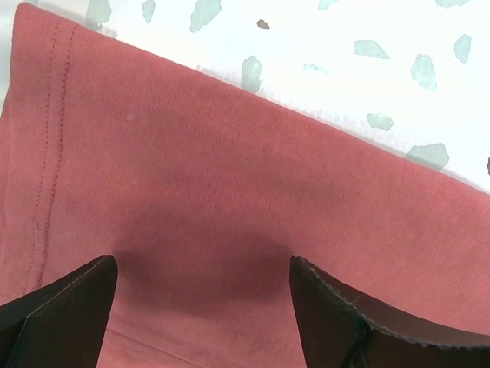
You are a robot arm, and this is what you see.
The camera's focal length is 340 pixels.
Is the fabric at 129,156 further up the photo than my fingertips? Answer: Yes.
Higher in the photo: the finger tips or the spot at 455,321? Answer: In the photo, the finger tips appear higher than the spot at 455,321.
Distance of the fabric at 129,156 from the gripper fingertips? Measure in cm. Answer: 5.7 centimeters away.
